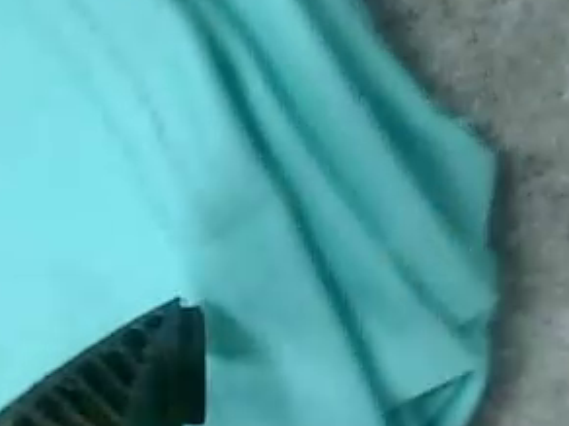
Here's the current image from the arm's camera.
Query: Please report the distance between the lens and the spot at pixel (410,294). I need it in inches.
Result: Somewhere near 5.2 inches.
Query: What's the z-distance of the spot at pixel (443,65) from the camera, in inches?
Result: It's 5.3 inches away.
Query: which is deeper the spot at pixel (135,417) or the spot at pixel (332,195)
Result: The spot at pixel (332,195) is the farther one.
